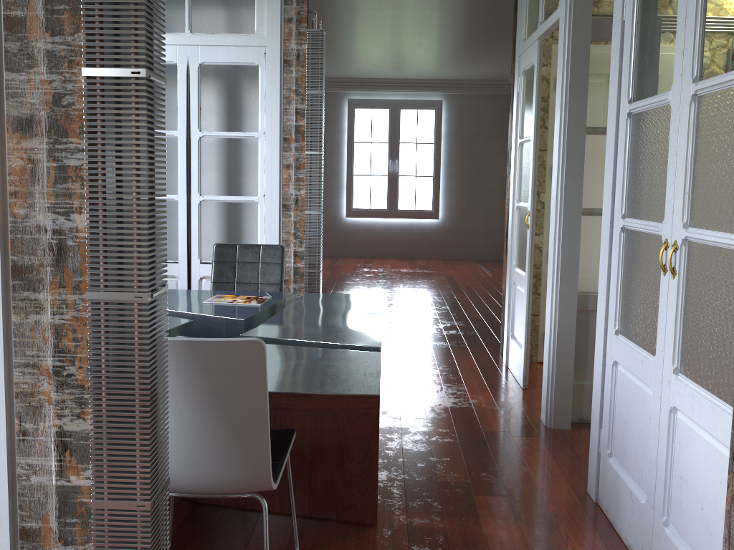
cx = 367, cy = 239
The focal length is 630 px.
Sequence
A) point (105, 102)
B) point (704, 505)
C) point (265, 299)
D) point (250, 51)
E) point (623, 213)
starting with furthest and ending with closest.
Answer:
point (250, 51) > point (265, 299) > point (623, 213) > point (704, 505) > point (105, 102)

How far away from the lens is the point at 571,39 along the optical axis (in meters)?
3.22

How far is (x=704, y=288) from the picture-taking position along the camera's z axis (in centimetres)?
181

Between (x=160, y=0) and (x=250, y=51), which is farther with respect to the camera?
(x=250, y=51)

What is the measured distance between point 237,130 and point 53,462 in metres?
3.63

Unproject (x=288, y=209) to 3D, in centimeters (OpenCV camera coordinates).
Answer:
(-53, -20, 429)

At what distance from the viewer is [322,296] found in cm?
352

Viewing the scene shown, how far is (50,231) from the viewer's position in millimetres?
1165

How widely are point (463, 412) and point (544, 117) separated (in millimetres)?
2184

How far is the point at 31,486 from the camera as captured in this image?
1.21 meters

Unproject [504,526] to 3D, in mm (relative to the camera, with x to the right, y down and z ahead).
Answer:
(525, 1097, 2429)

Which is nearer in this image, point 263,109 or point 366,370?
point 366,370

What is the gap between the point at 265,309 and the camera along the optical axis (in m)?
3.18

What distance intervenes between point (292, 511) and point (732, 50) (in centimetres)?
194

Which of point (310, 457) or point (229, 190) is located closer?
point (310, 457)

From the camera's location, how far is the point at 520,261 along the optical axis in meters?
4.26

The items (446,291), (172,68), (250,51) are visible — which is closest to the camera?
(250,51)

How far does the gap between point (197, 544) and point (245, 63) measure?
3.00 metres

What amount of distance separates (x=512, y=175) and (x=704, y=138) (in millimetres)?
2627

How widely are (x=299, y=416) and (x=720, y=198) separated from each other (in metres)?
1.61

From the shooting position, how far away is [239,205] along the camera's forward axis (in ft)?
15.3

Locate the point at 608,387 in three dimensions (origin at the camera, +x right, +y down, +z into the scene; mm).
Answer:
(959, 588, 2516)

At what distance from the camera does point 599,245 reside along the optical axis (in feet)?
11.2
